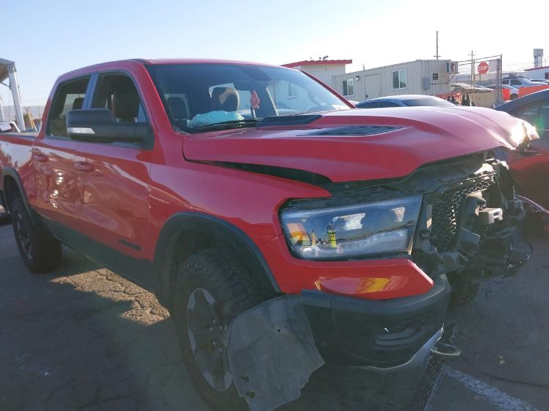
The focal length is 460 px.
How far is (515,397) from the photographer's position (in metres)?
2.54

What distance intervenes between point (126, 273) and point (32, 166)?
1.99 m

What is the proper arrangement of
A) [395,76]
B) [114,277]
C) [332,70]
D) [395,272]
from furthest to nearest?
[332,70] > [395,76] > [114,277] > [395,272]

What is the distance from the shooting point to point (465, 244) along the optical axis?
2215 millimetres

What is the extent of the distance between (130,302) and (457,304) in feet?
9.00

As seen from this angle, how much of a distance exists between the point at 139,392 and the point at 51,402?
51 centimetres

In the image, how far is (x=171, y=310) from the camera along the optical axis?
2.62m

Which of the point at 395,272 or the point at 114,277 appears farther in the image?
the point at 114,277

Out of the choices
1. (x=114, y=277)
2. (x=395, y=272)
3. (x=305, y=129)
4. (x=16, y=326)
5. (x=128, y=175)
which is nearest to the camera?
(x=395, y=272)

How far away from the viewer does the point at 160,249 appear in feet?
8.57

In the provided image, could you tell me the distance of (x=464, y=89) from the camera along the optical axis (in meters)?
24.0

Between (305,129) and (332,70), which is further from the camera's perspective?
(332,70)

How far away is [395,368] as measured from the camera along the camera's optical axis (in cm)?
199

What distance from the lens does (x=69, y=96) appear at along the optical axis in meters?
4.30

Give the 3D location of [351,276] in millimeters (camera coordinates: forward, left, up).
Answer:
(1837, -307, -281)

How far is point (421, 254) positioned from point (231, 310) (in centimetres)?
88

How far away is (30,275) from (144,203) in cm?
315

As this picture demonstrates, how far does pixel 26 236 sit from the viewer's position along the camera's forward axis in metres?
5.08

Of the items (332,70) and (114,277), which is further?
(332,70)

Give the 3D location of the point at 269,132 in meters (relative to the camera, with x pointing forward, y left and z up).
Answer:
(2.34, 0.03, 0.37)

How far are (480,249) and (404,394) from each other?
3.08 ft

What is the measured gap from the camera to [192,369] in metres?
2.49

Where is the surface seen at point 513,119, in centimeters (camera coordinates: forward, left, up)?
(253, -131, 47)
